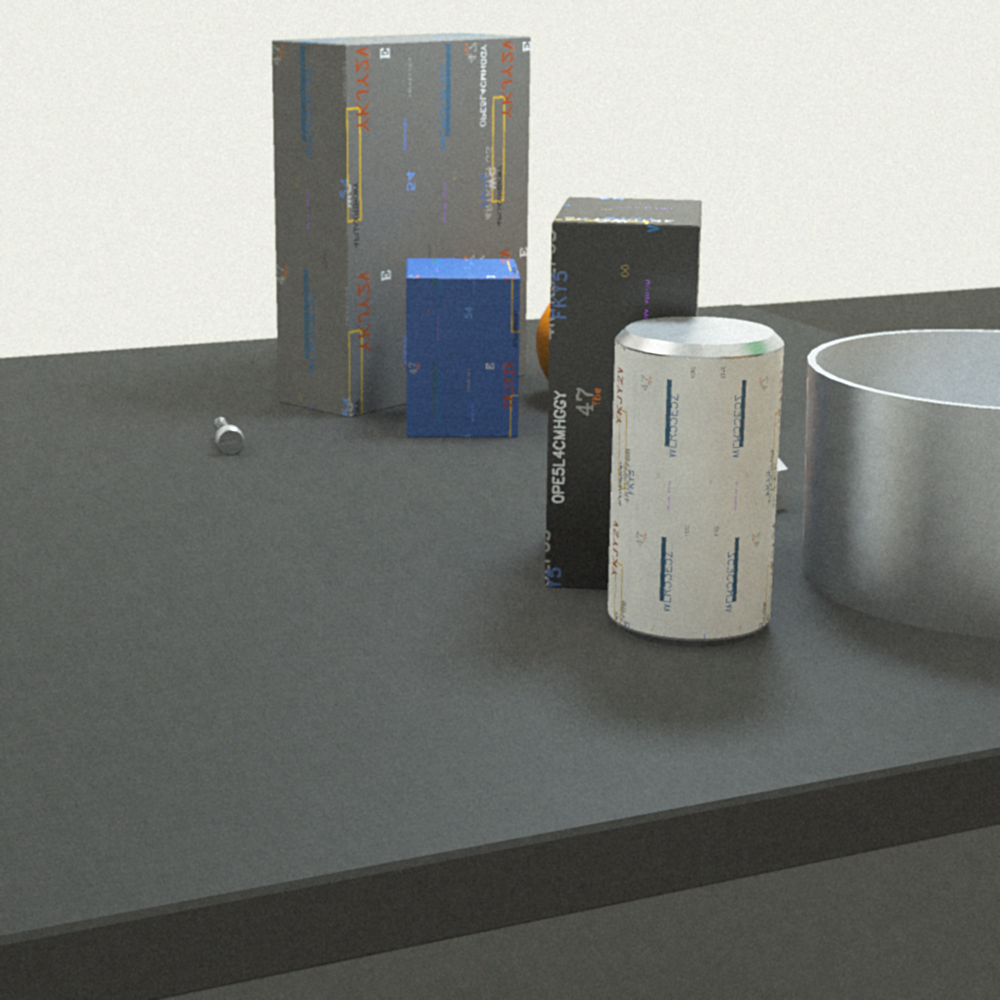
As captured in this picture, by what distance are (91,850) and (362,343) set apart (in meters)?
0.588

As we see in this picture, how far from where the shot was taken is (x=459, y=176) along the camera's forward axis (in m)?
1.199

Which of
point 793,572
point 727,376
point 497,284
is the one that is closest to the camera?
point 727,376

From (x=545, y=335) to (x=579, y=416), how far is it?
34.5 cm

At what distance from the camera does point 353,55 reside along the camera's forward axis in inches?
43.78

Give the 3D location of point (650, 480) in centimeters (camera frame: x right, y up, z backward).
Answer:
(5.8, 0.8, -77.5)

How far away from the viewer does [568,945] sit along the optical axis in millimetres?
2282

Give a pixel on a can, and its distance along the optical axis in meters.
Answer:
(694, 479), 0.768 meters

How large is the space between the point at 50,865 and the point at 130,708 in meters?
0.127

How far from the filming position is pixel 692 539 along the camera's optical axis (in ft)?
2.542

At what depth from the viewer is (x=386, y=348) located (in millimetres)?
1177

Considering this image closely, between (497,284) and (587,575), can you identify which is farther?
(497,284)

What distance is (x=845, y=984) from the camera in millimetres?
2203

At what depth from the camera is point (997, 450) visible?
0.784 meters

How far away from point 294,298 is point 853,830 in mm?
599

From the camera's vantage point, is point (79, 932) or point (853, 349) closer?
point (79, 932)

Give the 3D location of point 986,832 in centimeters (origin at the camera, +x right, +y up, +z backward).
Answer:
(63.1, -43.1, -258.6)

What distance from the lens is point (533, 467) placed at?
105.9cm
